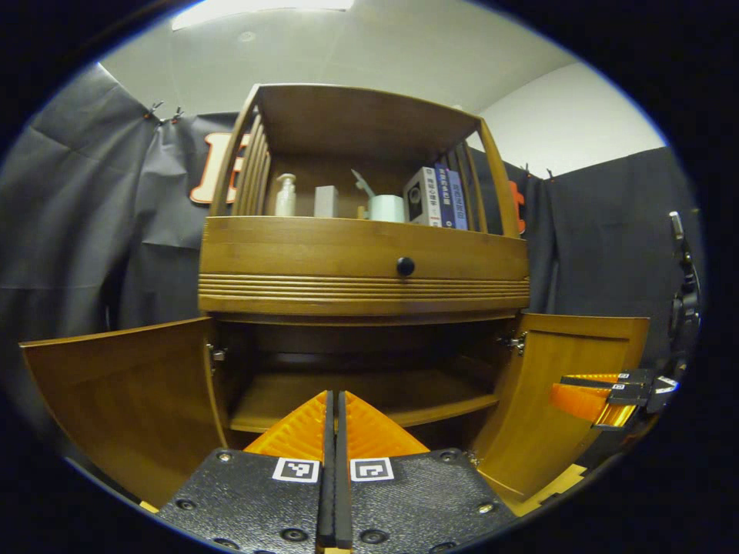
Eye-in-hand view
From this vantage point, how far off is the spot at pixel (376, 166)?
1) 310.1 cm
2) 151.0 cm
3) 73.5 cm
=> 3)
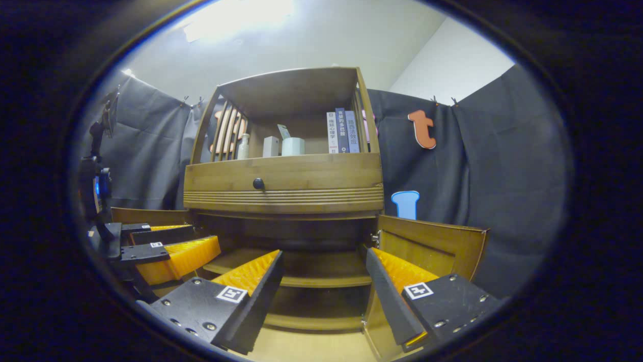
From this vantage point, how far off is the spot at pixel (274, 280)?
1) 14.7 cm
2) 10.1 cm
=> 2)
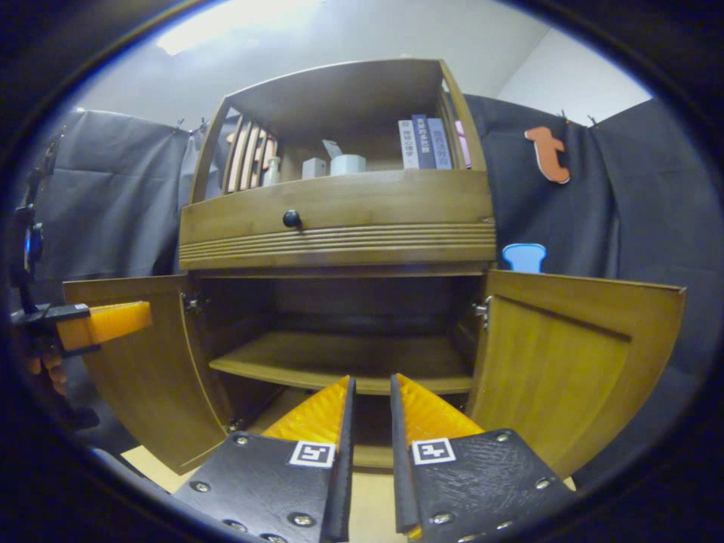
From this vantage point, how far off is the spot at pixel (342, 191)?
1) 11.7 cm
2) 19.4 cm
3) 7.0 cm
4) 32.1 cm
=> 4)
